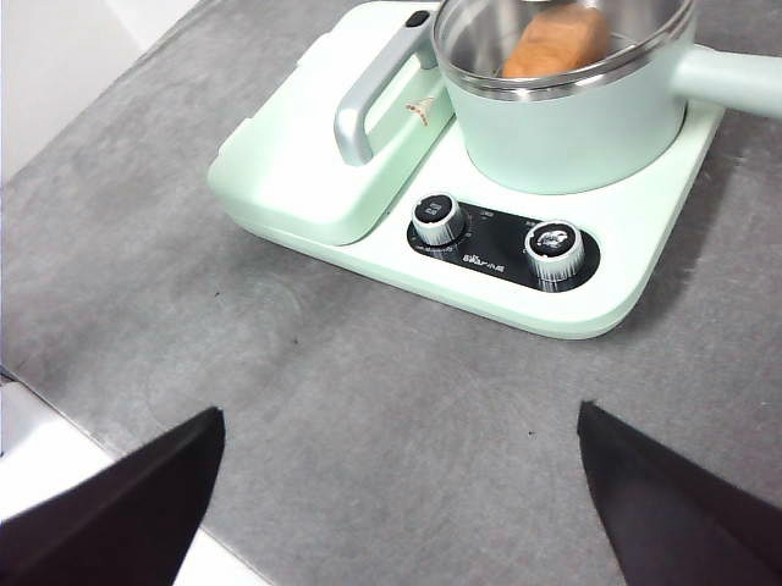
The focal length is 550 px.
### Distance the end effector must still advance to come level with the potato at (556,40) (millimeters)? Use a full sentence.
In the pointing direction, the distance still to close between the jaws and the potato at (556,40) is 258 mm.

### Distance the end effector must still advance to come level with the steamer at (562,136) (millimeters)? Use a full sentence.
In the pointing direction, the distance still to close between the jaws and the steamer at (562,136) is 239 mm.

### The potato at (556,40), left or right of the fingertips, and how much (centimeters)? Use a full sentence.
The off-center distance of the potato at (556,40) from the gripper centerline is 9.2 cm right.

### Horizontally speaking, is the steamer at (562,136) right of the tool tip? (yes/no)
yes

